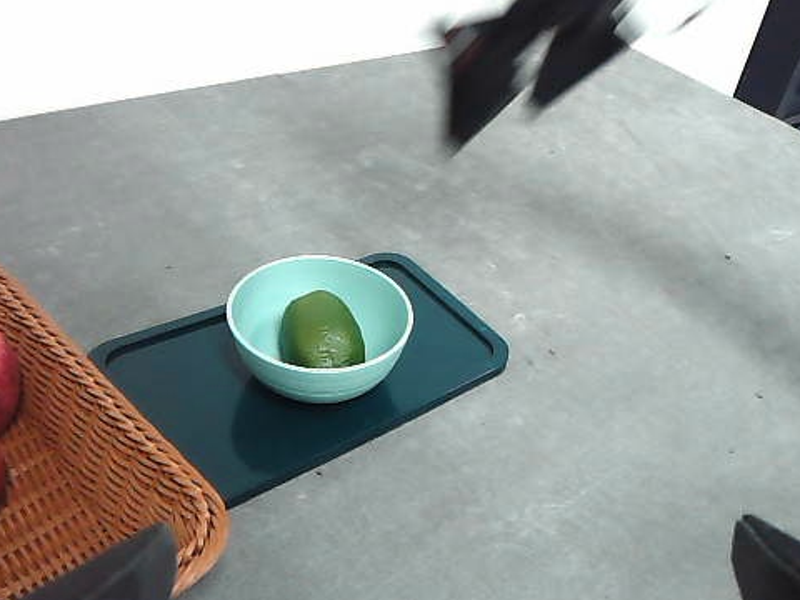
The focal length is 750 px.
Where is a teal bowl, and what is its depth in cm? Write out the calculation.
Position in the image: (380, 307)
Edge pixels: (230, 329), (410, 329)
Apparent size = 410 - 230 = 180 px
True size ≈ 12.0 cm
Depth = focal length · true size / apparent size = 750 · 12.0 / 180 = 50.0 cm
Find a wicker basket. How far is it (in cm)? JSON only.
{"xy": [95, 474], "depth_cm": 42.0}
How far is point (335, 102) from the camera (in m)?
0.863
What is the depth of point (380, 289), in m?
0.547
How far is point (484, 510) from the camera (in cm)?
47.3
